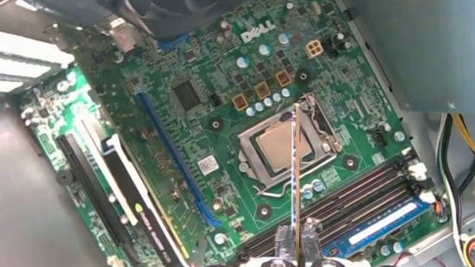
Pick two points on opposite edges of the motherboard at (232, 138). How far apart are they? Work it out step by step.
Real size ≈ 24.3 cm
Edges: (72, 177), (390, 101)
Size in the image = √((390 − 72)² + (177 − 101)²) = 327 px
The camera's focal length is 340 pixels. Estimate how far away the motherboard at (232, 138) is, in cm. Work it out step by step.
Distance from the camera = focal length × real size / size in the image = 340 × 24.3 / 327 = 25.3 cm
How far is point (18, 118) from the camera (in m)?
0.247
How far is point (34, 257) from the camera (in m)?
0.201
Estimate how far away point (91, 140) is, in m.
0.238
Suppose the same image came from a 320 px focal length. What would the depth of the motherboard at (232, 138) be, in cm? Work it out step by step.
Distance from the camera = focal length × real size / size in the image = 320 × 24.3 / 327 = 23.8 cm
